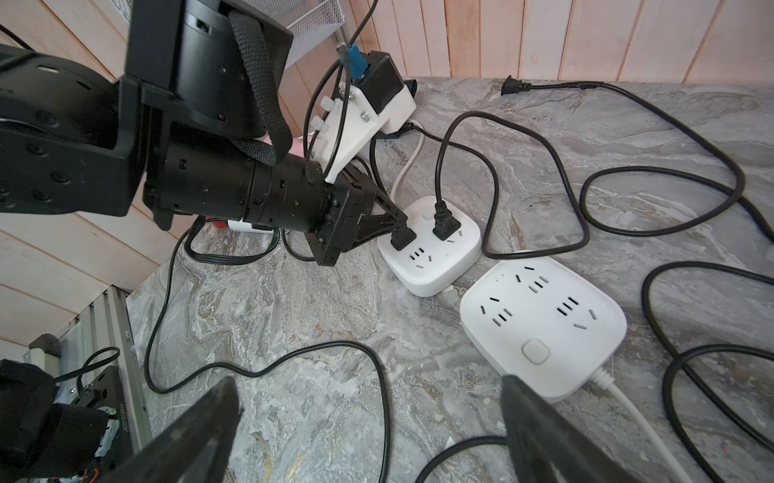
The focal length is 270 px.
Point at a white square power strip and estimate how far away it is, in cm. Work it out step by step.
Position in the image: (544, 324)
Edges: (496, 369), (581, 277)
Span in the image = sqrt((581 - 496)**2 + (369 - 277)**2) = 125 px
Real span ~ 10.1 cm
Depth = focal length * real span / span in the image = 270 * 10.1 / 125 = 21.8 cm
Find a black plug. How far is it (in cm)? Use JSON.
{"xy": [447, 223], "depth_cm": 28.7}
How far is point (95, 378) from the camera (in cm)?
39.0
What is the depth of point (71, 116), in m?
0.121
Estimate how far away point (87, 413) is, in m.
0.305
